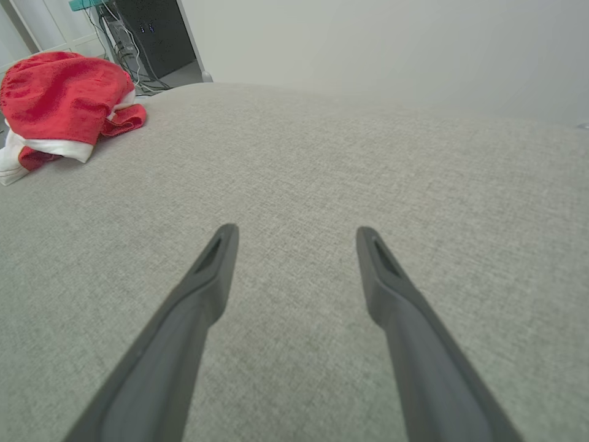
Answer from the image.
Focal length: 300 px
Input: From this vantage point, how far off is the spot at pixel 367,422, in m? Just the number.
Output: 0.106
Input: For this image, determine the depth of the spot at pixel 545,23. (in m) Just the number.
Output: 0.386
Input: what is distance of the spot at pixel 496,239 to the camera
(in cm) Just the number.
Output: 15.7
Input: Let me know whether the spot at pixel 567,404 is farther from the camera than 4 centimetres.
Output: Yep
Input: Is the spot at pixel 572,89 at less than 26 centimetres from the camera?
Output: Nope
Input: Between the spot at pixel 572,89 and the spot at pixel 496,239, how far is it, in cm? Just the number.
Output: 43.2
